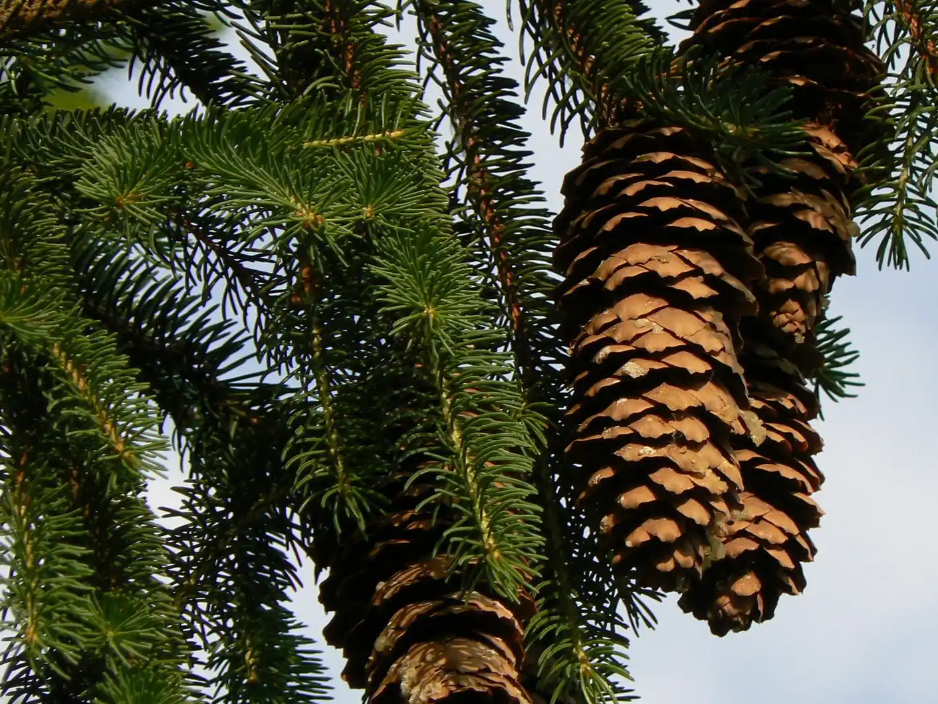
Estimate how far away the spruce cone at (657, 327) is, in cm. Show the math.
Endpoints: (648, 120), (678, 589)
Actual size ≈ 11.9 cm
Size in the image = sqrt((678 - 648)^2 + (589 - 120)^2) = 470 px
Focal length ≈ 5880 px
Distance from the camera = focal length * actual size / size in the image = 5880 * 11.9 / 470 = 148.9 cm
